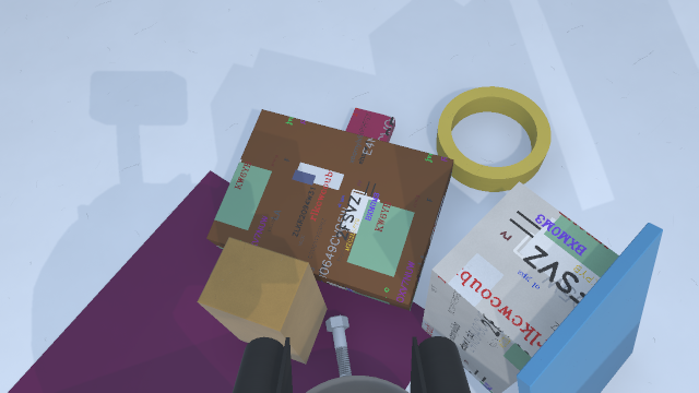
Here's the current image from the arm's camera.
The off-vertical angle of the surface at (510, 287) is 90°.
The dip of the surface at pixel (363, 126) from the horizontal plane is 0°.
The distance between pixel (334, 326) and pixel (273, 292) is 10 centimeters.
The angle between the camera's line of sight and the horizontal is 63°.
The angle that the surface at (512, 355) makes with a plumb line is 0°.
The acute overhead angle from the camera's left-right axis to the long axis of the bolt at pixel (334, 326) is 80°.
